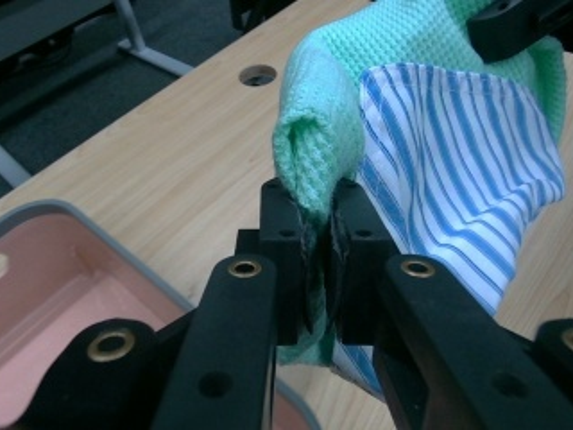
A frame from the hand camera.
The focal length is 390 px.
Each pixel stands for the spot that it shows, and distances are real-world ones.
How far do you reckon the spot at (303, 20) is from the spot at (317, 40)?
approx. 19.9 in
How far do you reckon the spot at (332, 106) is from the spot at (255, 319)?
approx. 2.5 in
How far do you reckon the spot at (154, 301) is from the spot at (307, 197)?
approx. 8.3 in
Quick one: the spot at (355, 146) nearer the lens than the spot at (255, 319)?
no
